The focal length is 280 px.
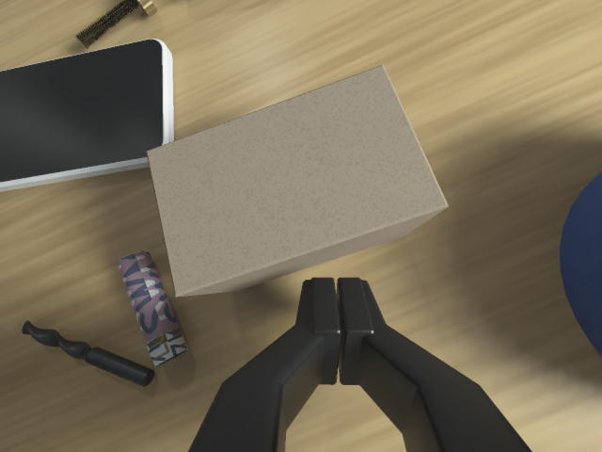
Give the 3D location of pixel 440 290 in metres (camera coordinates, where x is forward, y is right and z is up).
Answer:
(0.120, 0.061, -0.028)

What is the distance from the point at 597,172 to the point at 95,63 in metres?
0.26

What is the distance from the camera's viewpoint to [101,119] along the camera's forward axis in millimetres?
150

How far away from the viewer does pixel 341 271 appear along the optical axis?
12.6 cm

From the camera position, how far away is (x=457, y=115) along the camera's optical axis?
134mm

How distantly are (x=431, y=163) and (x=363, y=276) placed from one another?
0.06 meters

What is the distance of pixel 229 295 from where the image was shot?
0.13 meters

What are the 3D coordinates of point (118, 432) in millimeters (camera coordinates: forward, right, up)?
(124, -82, -93)

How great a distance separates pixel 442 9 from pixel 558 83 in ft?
0.22

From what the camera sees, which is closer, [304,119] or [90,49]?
[304,119]

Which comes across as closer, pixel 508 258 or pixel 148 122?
pixel 508 258

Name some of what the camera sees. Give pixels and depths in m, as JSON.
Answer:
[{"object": "phone", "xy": [85, 114], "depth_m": 0.152}, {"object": "bolt", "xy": [113, 19], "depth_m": 0.160}, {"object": "box", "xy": [292, 186], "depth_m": 0.080}, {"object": "battery", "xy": [151, 308], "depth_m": 0.120}]

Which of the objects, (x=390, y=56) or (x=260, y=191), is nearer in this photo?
(x=260, y=191)

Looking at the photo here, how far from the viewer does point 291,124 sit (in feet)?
0.28

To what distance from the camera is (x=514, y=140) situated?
0.13m

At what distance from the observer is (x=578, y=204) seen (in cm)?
11.6

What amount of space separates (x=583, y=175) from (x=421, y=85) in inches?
3.23

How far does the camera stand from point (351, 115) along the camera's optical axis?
3.25 inches
